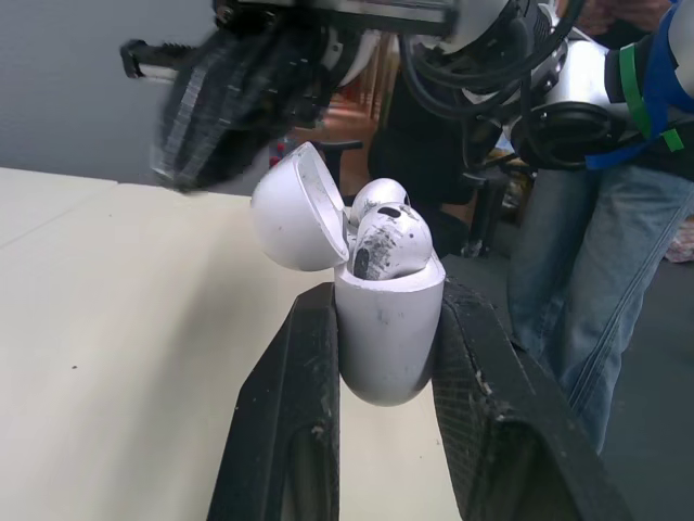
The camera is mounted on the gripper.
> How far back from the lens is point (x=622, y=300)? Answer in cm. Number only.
104.1
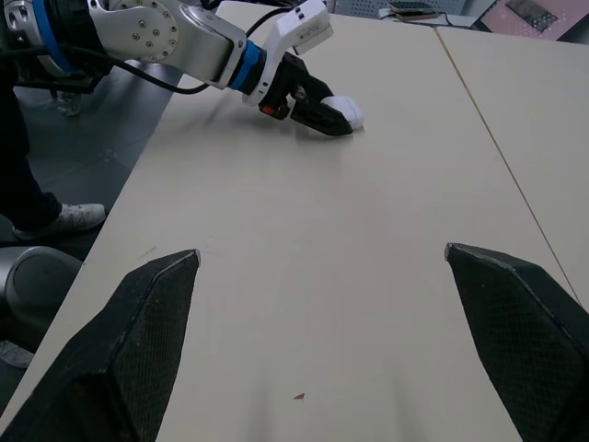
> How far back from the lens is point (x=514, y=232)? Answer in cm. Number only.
33.5
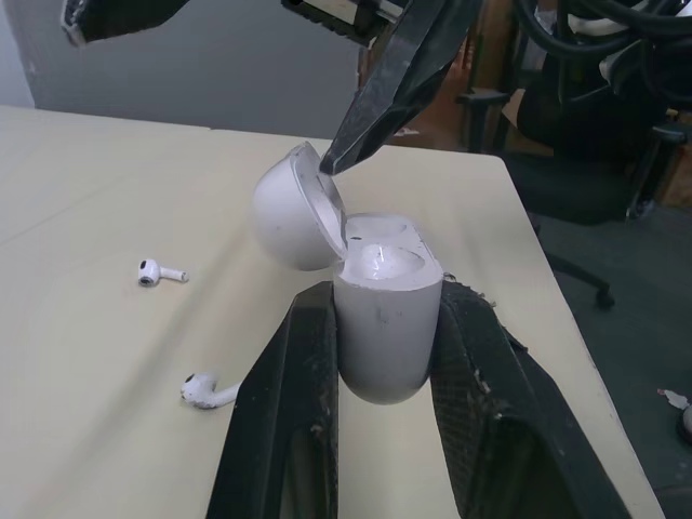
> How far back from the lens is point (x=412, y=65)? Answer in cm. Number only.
9.5
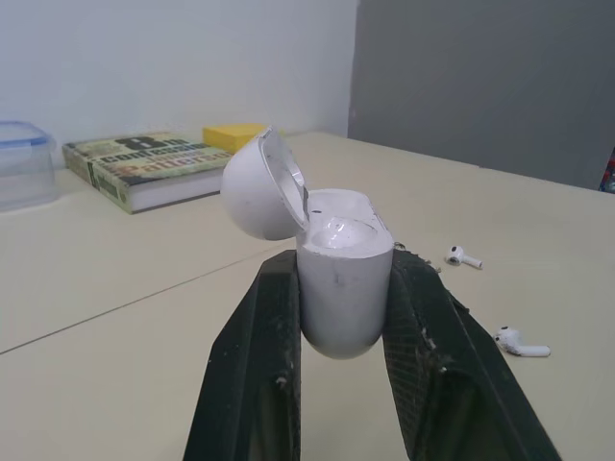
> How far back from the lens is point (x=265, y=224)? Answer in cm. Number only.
7.7
